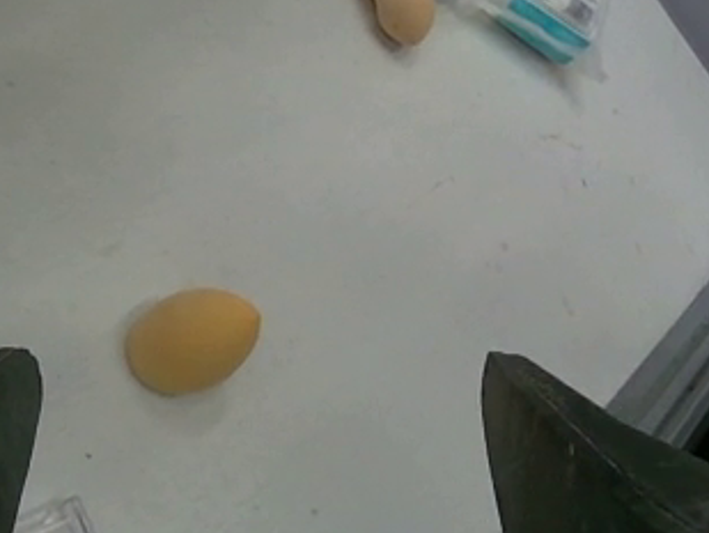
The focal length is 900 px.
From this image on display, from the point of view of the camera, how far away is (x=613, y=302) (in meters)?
0.558

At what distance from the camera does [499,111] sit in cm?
56.0

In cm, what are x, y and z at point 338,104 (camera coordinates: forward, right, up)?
(48.2, -0.9, 8.6)

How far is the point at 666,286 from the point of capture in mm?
597

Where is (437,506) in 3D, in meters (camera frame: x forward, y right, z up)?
(0.422, 0.038, -0.112)

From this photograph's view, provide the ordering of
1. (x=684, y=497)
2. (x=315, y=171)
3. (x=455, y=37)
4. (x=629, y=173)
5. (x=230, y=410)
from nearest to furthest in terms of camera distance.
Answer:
1. (x=684, y=497)
2. (x=230, y=410)
3. (x=315, y=171)
4. (x=455, y=37)
5. (x=629, y=173)

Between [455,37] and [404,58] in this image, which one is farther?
[455,37]

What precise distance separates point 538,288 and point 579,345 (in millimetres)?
41

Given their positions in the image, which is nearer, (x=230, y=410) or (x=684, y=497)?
(x=684, y=497)

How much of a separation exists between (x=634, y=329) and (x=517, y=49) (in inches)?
7.64

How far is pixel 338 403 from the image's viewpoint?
41.0 centimetres

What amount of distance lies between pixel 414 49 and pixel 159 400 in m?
0.278

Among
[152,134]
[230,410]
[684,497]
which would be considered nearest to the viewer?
[684,497]

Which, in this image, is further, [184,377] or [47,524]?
[184,377]

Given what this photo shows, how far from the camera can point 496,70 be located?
57.7cm

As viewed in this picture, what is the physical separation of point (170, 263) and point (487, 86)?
0.868 feet

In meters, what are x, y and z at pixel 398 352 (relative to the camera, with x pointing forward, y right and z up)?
(0.442, 0.021, -0.042)

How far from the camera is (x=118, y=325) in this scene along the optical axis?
360 millimetres

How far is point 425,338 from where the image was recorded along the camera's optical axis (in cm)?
45.6

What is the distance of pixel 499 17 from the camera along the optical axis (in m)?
0.575

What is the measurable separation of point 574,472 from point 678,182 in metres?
0.592

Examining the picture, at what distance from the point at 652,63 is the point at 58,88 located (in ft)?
1.564

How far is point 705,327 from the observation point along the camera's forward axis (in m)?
0.605
